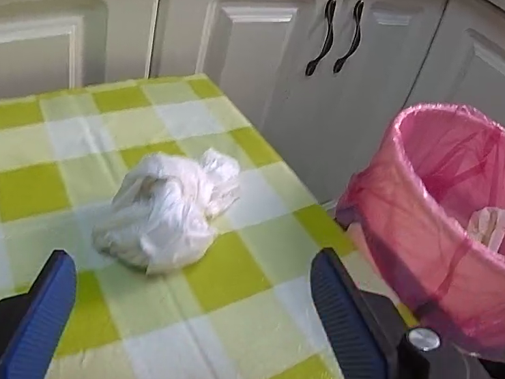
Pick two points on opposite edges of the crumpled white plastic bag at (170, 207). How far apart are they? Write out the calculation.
True size ≈ 7.2 cm
Endpoints: (122, 179), (216, 234)
Size in pixels = sqrt((216 - 122)^2 + (234 - 179)^2) = 109 px
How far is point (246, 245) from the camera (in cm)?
31.4
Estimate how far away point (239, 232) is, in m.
0.324
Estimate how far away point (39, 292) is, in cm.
9.6
